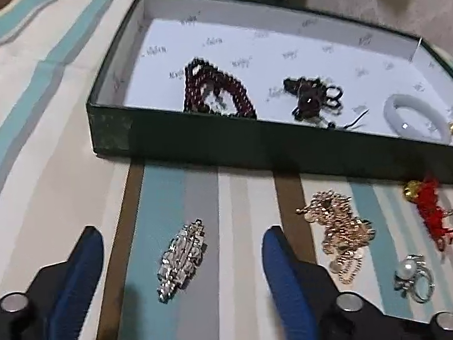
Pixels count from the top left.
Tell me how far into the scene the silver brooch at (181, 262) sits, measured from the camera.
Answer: 15.1cm
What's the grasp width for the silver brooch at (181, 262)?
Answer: 1.7cm
